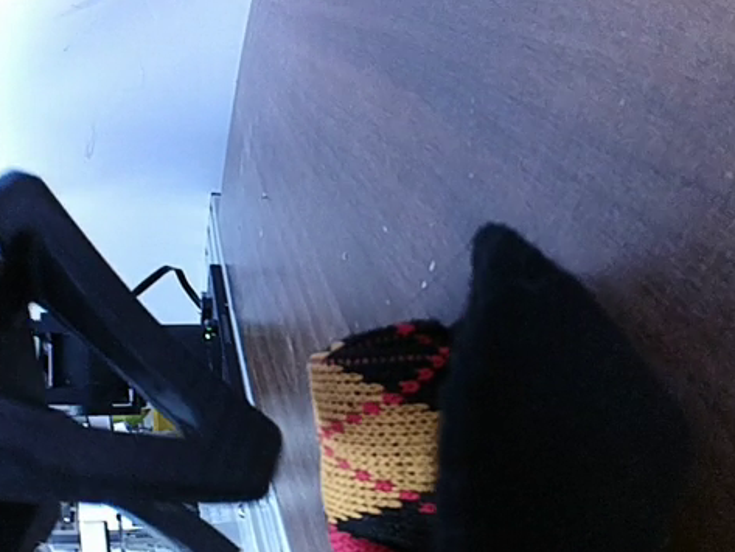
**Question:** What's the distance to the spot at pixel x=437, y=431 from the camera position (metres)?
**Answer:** 0.086 metres

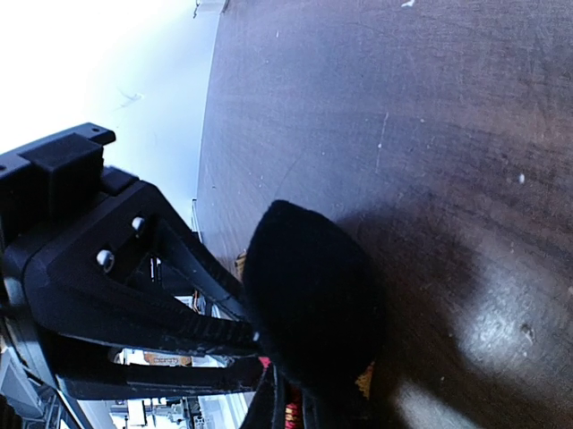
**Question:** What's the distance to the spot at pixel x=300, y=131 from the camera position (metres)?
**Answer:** 0.138 metres

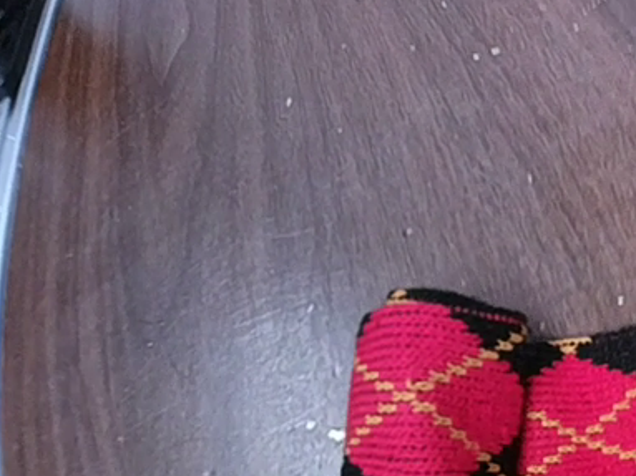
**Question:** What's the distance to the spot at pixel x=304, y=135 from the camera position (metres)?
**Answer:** 0.163 metres

